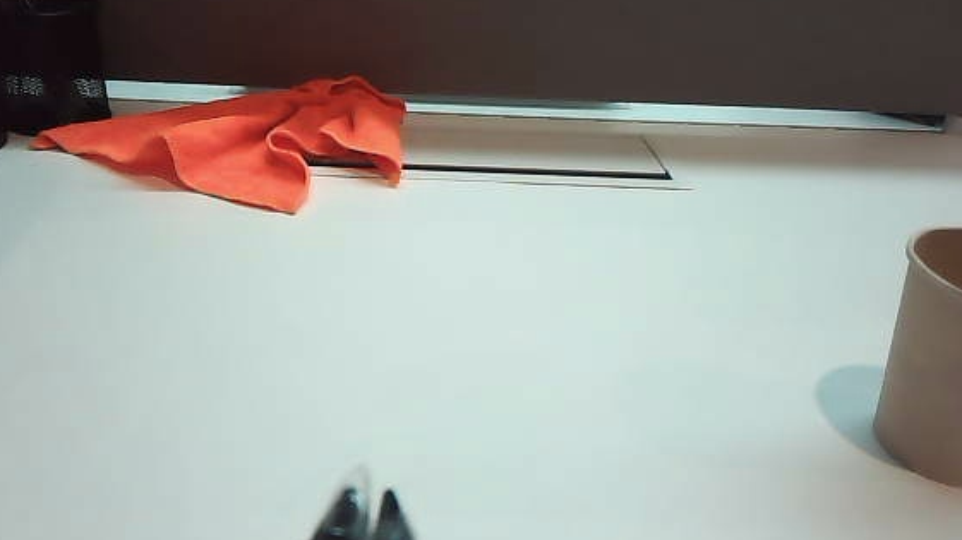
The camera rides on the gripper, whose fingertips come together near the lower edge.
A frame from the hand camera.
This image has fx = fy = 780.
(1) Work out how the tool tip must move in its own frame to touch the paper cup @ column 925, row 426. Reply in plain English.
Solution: Measured from the fingertips in the gripper's frame, the paper cup @ column 925, row 426 lies 20.8 centimeters right, 15.7 centimeters down and 17.8 centimeters forward.
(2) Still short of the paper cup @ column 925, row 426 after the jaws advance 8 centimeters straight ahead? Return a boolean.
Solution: true
